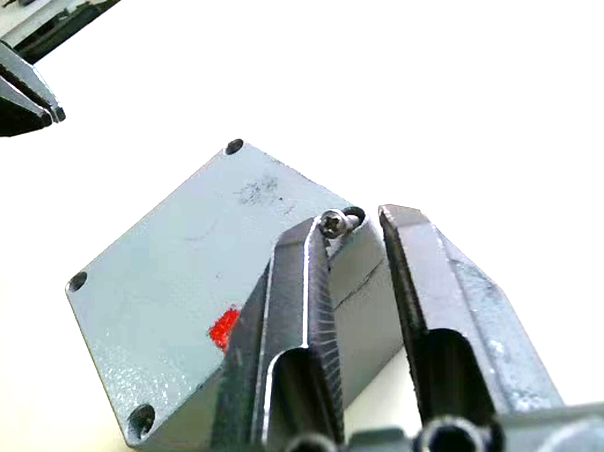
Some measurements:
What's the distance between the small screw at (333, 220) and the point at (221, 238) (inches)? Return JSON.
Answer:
{"result_in": 1.7}
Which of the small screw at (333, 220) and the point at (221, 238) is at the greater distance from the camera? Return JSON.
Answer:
{"result": "point at (221, 238)"}
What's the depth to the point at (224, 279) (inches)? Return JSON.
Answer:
{"result_in": 4.9}
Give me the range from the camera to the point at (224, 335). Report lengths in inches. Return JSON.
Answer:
{"result_in": 4.3}
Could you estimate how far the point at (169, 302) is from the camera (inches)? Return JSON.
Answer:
{"result_in": 5.1}
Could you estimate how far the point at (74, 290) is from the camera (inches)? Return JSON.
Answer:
{"result_in": 6.0}
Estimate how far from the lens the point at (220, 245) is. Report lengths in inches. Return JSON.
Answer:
{"result_in": 5.2}
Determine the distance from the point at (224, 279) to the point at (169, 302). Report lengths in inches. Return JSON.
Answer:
{"result_in": 0.7}
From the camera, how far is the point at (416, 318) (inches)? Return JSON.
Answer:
{"result_in": 2.6}
